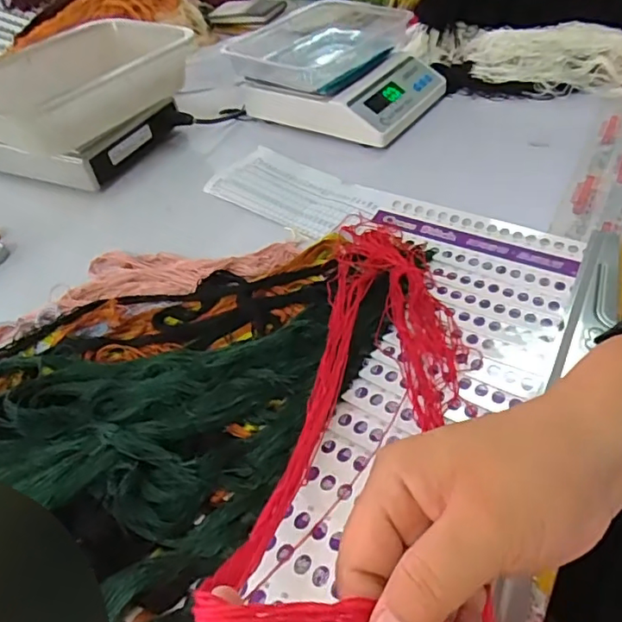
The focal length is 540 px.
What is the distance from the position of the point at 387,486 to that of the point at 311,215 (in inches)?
17.15

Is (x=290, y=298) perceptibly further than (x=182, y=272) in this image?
No

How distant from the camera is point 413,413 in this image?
16.09 inches

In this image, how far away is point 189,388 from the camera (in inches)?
16.78

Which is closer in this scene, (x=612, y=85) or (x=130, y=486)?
(x=130, y=486)

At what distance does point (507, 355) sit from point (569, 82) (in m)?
0.540

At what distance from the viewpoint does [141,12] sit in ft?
3.257

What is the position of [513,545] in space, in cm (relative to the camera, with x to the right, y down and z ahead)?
(6.6, 7.6, 17.9)

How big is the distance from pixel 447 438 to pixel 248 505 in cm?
19.8

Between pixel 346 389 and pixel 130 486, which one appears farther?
pixel 346 389

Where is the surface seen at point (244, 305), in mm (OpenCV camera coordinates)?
(-59, -6, 492)

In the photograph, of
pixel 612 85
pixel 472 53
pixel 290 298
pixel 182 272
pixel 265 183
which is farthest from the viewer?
pixel 472 53

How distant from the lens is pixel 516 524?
181mm

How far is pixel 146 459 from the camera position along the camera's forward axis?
38.4 cm

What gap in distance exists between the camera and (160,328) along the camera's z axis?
0.493 meters

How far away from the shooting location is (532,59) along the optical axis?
756 millimetres

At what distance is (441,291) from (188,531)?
0.288m

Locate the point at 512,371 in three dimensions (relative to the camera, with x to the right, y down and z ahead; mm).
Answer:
(160, 47, 422)

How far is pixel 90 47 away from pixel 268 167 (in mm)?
337

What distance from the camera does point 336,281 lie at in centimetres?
49.5

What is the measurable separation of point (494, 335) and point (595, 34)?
0.568m

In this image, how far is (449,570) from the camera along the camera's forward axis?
0.177 meters

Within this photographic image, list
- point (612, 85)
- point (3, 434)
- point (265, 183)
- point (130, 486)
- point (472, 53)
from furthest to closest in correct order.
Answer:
point (472, 53) > point (612, 85) > point (265, 183) > point (3, 434) > point (130, 486)
